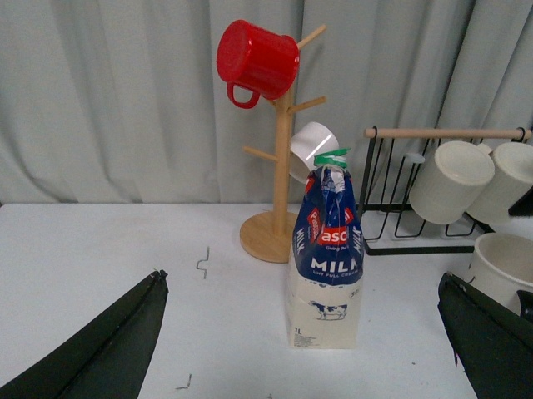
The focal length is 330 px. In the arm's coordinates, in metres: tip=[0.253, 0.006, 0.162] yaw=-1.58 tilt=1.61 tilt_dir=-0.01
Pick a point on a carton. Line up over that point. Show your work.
Carton: at (326, 266)
Where the gripper would land: below the picture
Gap right in the picture: about 0.048 m
Gap up in the picture: about 0.152 m
Picture right, in the arm's axes = (cos(yaw), sin(yaw)) = (cos(-1.58), sin(-1.58)) = (-0.009, -1.000)
Picture up, in the arm's axes = (-sin(yaw), cos(yaw)) = (1.000, -0.009)
Move = gap right * picture right + gap up * picture up = 0.048 * (-0.009, -1.000) + 0.152 * (1.000, -0.009) = (0.152, -0.049) m
Goal = tip + move = (0.253, 0.006) + (0.152, -0.049) = (0.405, -0.043) m
Distance to move = sqrt(0.152^2 + (-0.049)^2) = 0.160 m
Lined up to begin with (within 0.02 m)? 0.160 >= 0.02, so no
